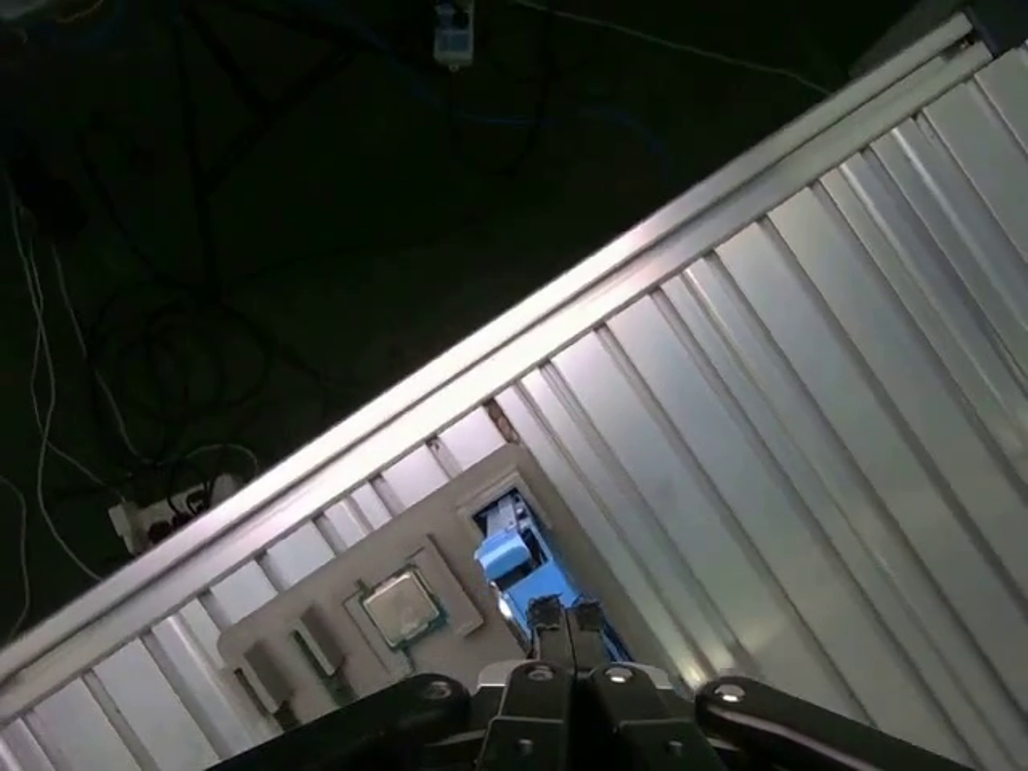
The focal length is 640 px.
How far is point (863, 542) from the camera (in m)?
0.378
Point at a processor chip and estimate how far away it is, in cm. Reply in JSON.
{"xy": [403, 607], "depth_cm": 34.6}
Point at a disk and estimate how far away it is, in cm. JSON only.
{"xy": [503, 554], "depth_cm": 21.0}
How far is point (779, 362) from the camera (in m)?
0.379
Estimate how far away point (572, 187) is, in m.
1.213
